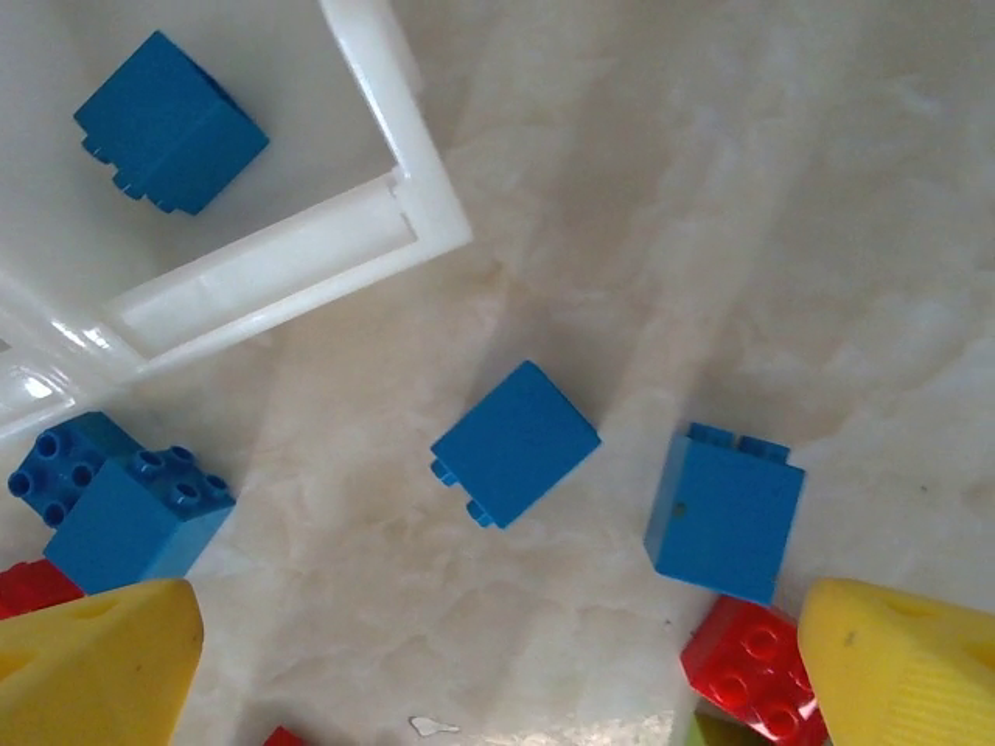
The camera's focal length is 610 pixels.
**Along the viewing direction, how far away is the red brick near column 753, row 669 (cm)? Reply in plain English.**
Relative to the camera, the red brick near column 753, row 669 sits at a depth of 17.3cm.

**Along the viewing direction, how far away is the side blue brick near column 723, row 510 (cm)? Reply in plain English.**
Relative to the camera, the side blue brick near column 723, row 510 sits at a depth of 16.6cm.

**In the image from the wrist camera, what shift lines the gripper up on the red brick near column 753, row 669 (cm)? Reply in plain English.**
To point right at the red brick near column 753, row 669, I need to shift 7.3cm right and 7.8cm down.

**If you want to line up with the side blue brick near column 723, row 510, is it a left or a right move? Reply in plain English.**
The side blue brick near column 723, row 510 lies to the gripper's right.

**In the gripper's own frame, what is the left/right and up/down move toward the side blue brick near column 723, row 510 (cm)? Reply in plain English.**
In the tool frame, pointing the fingers straight at the side blue brick near column 723, row 510 calls for a shift of 6.1cm right and 3.2cm down.

